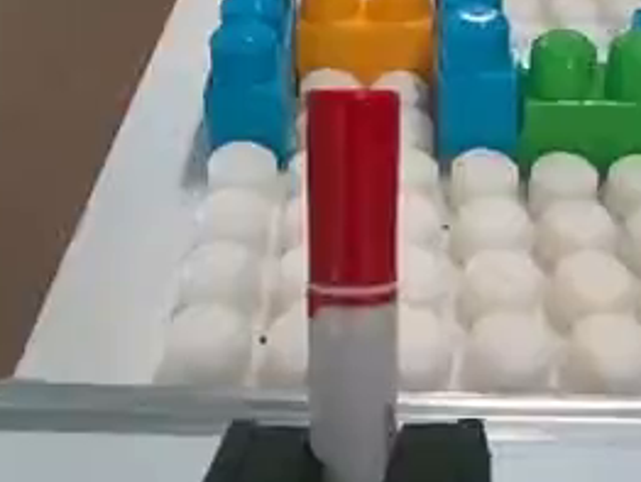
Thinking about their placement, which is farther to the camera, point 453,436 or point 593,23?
point 593,23

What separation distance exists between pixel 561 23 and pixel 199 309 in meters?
0.278

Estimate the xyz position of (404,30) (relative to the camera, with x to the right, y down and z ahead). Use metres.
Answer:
(0.038, -0.094, 0.417)

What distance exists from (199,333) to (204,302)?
1.5cm

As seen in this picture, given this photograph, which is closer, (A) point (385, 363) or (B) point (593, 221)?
(A) point (385, 363)

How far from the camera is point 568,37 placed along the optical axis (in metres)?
0.360

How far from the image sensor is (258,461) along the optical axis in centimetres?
13.3

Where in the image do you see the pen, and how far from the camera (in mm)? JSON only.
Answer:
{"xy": [348, 311], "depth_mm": 130}

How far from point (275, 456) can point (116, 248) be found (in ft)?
0.804

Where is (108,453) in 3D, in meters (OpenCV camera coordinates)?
(-0.058, 0.058, 0.274)

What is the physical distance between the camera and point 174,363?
293 mm

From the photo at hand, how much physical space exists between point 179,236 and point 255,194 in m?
0.040

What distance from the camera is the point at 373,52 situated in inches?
16.67

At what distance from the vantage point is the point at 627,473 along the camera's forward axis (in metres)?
0.264

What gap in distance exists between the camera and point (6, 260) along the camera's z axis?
0.372 m

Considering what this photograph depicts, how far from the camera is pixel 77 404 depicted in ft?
0.933

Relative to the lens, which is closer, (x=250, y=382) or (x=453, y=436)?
(x=453, y=436)

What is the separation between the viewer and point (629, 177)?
360mm
